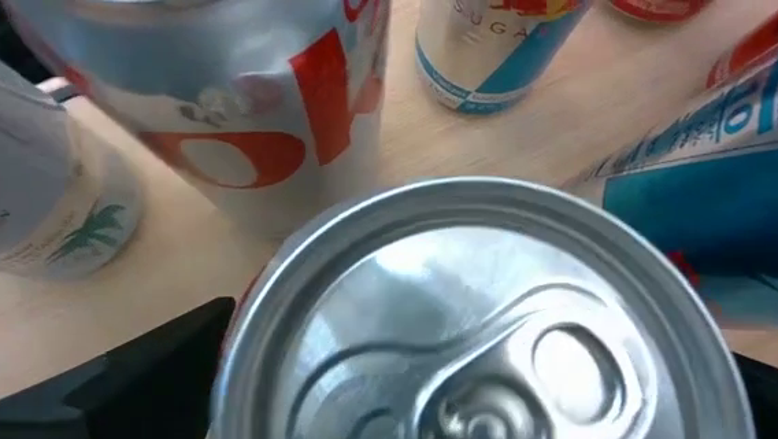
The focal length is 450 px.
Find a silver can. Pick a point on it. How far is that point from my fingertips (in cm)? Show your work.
Where the fingertips would meet: at (412, 320), depth ≈ 10.9 cm
Silver can: at (481, 345), depth ≈ 5.9 cm
Ahead = object depth - fingertip depth = 5.9 - 10.9 = -5.0 cm
Right of the fingertips ≈ 0.4 cm
Down from the fingertips ≈ -0.5 cm
Total distance = sqrt(ahead^2 + right^2 + down^2) = sqrt((-5.0)^2 + 0.4^2 + (-0.5)^2) = 5.0 cm
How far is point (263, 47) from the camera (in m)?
0.061
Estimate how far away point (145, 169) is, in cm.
17.4
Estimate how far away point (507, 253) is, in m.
0.065
